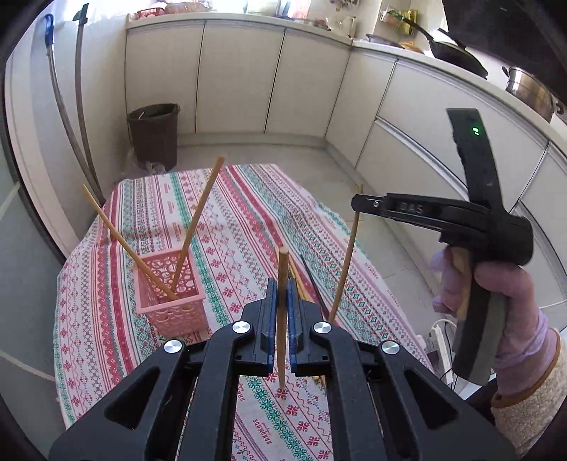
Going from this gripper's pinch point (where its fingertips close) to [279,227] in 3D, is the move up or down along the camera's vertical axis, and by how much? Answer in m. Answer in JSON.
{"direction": "up", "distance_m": 0.044}

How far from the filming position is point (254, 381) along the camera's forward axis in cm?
23.6

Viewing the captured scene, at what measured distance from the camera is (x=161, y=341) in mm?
242

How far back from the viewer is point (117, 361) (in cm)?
19.7

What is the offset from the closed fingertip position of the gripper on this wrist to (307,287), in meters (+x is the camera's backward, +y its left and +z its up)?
(-0.226, -0.040, -0.057)

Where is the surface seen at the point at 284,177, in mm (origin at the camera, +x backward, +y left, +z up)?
(-565, -4, 144)

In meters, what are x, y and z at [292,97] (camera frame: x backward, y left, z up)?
(-1.057, -0.053, 0.748)

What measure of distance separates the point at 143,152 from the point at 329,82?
104.3 cm

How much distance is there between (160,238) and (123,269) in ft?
0.31

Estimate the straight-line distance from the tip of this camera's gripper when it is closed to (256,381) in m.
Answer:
0.20

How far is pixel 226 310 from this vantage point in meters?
0.30

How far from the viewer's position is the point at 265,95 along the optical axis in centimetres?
101.0

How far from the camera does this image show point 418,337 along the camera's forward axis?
569 millimetres

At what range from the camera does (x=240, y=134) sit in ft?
3.79

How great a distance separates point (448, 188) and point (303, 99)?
0.90m

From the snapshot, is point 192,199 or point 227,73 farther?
point 227,73

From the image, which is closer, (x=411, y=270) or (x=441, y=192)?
(x=441, y=192)

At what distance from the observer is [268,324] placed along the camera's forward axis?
0.08m

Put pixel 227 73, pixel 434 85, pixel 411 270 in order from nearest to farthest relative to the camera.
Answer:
pixel 434 85
pixel 411 270
pixel 227 73

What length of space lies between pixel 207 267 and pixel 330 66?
1216mm

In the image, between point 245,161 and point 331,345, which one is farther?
point 245,161

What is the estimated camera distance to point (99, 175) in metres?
0.60

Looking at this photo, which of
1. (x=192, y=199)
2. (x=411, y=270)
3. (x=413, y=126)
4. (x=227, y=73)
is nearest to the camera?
(x=192, y=199)

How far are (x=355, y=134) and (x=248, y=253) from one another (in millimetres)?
966

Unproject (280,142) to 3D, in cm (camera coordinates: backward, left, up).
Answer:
(-127.4, 1.8, 55.2)

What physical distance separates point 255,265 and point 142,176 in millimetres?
755

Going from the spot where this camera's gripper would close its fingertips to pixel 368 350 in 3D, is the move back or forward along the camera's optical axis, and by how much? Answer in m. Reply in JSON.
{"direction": "back", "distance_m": 0.061}
